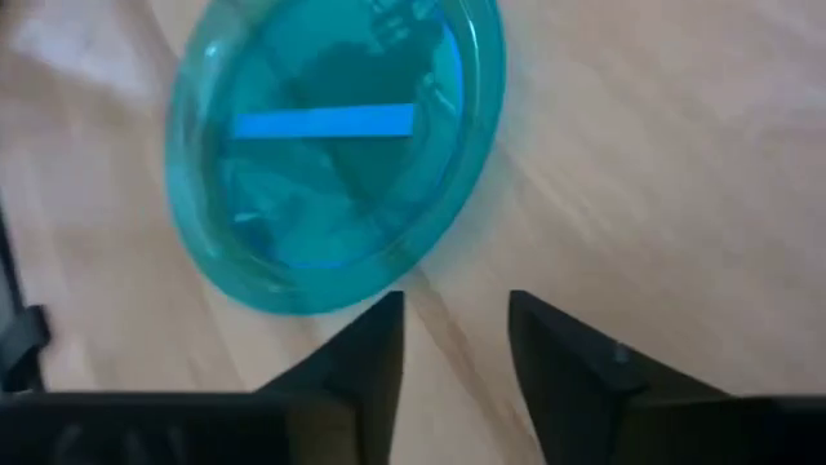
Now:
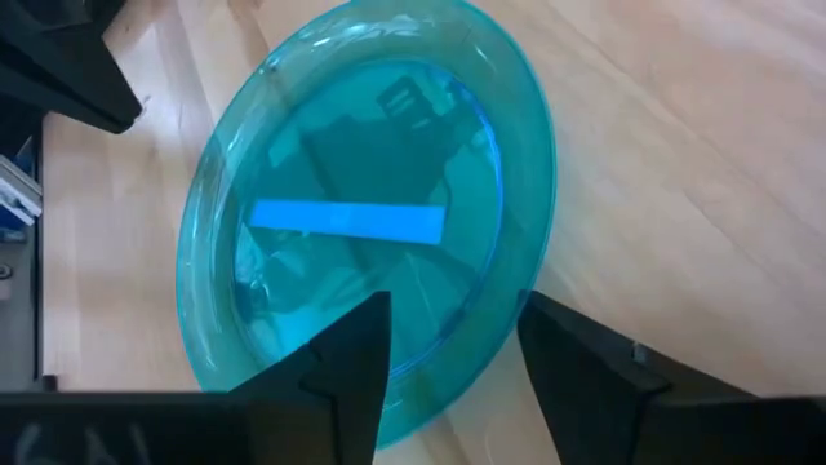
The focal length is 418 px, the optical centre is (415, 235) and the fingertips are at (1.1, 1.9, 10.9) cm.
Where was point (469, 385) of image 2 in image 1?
[436, 241]
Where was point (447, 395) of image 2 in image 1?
[422, 256]
